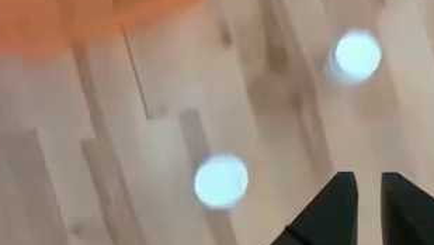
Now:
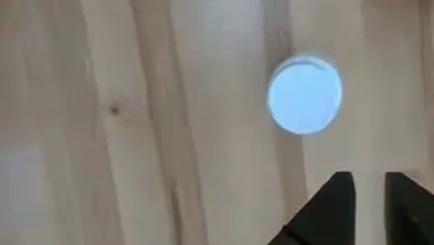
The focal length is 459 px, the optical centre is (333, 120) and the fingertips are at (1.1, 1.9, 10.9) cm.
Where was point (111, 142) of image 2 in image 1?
out of view
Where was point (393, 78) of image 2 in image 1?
[287, 159]
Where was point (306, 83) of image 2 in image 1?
[220, 172]
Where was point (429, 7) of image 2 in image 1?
[300, 106]
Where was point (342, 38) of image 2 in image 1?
[243, 139]
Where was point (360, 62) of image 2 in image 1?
[259, 153]
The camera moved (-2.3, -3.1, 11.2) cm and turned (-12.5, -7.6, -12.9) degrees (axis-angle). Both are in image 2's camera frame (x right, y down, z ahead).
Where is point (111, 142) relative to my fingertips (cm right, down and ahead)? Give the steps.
Match in image 1: out of view, so can't triangulate
Depth ≈ 30.4 cm
Right of the camera = (x − centre x) × depth / focal length = (111 − 333) × 30.4 / 459 = -14.7 cm
Down from the camera = (y − centre y) × depth / focal length = (142 − 120) × 30.4 / 459 = 1.5 cm
Offset = (right, down, depth) − fingertips = (-14.7, 1.5, 30.4) − (1.1, 1.9, 10.9) = (-15.8, -0.4, 19.5) cm
Would the fingertips close on that exact spot? no
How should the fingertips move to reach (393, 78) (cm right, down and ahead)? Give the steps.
Match in image 1: (287, 159)
Lens distortion: small
Corrected for the turn = (287, 159) rotated by (12.5, 7.6, 12.9) degrees = (351, 55)
Parallax in x = 351 − 393 = -42 px
Pixels from centre = 351 − 333 = 18 px
Depth = (focal length × move right − pixels from centre × move ahead) / parallax = (459 × (-2.3) − 18 × 11.2) / (-42) = (-1055.7 − 201.6) / (-42) = -1257.3 / (-42) = 29.9 cm
Right of the camera = (x − centre x) × depth / focal length = (393 − 333) × 29.9 / 459 = 3.9 cm
Down from the camera = (y − centre y) × depth / focal length = (78 − 120) × 29.9 / 459 = -2.7 cm
Offset = (right, down, depth) − fingertips = (3.9, -2.7, 29.9) − (1.1, 1.9, 10.9) = (2.8, -4.6, 19.0) cm
Would the fingertips close on that exact spot? no
